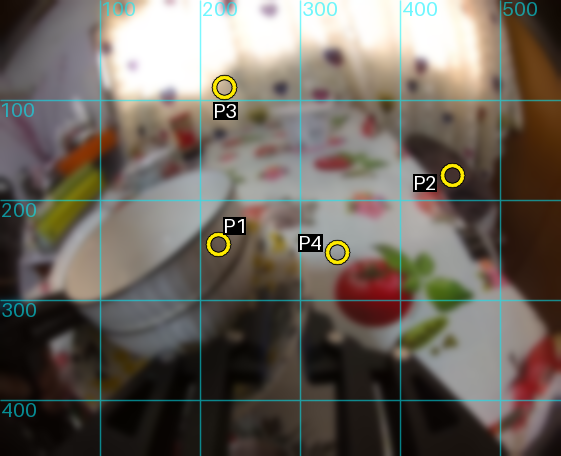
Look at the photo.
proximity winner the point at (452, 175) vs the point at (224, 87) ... point at (452, 175)
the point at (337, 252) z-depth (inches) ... 8
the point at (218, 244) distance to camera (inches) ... 3
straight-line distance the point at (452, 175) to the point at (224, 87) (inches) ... 29
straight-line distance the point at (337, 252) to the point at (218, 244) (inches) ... 6
